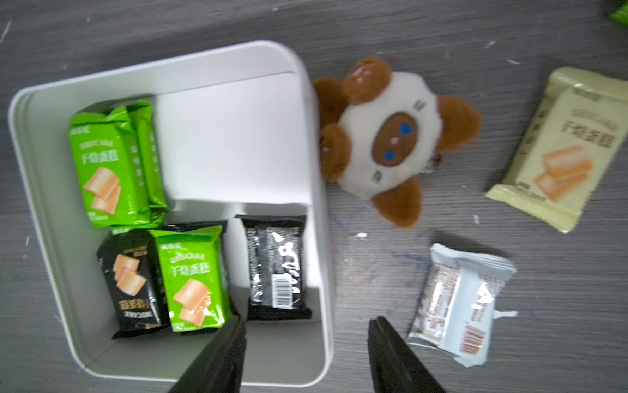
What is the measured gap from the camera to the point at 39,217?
0.151 metres

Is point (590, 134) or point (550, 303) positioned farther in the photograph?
point (550, 303)

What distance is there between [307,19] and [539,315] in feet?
0.848

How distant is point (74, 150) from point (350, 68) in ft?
0.654

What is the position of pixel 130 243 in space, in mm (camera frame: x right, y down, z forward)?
(-136, 32, 176)

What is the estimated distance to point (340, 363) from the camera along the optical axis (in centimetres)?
20.7

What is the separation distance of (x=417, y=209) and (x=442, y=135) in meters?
0.041

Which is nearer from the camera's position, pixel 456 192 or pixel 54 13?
pixel 456 192

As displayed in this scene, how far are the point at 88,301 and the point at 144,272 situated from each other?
0.146 ft

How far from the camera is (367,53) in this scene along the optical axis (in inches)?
6.31

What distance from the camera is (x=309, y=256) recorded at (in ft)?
0.610

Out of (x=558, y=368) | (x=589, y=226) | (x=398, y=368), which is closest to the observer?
(x=398, y=368)

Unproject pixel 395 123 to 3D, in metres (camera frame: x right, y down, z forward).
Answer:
(0.045, -0.038, 0.132)

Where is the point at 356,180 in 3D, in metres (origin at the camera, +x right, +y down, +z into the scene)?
(0.026, -0.009, 0.143)

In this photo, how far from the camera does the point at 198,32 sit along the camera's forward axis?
176 mm

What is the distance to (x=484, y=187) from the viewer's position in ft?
0.541

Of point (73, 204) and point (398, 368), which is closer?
point (398, 368)

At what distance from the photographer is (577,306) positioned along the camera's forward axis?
6.67 inches

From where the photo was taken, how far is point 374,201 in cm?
14.9

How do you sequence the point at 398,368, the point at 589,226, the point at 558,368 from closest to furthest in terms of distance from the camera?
the point at 398,368, the point at 589,226, the point at 558,368

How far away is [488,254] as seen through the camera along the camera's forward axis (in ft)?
0.565

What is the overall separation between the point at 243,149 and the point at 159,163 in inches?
2.83

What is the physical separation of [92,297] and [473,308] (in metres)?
0.272
